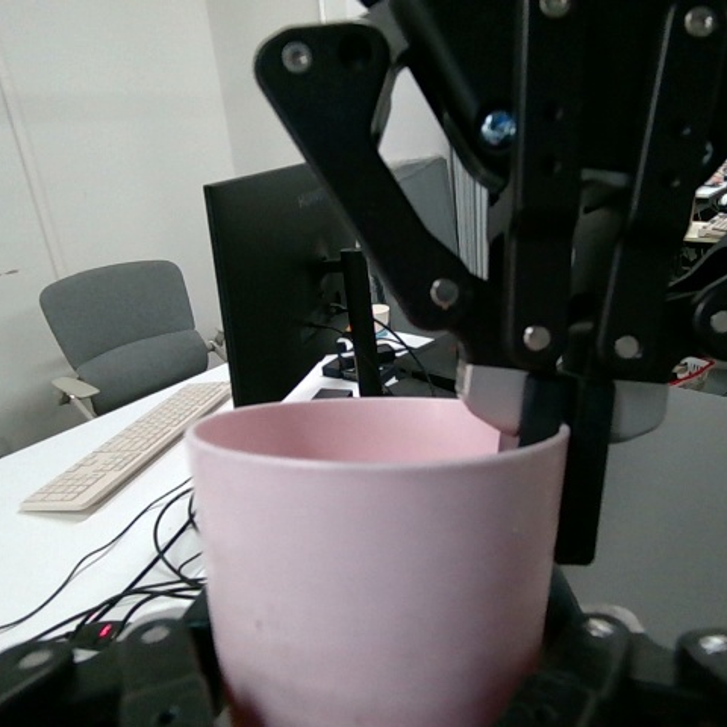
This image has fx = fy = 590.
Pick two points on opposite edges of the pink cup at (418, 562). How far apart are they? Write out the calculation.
Physical size ≈ 6.5 cm
Endpoints: (205, 562), (550, 562)
Size in the image = 550 - 205 = 345 px
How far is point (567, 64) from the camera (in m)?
0.103
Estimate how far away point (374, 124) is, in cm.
11.1
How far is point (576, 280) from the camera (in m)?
0.126
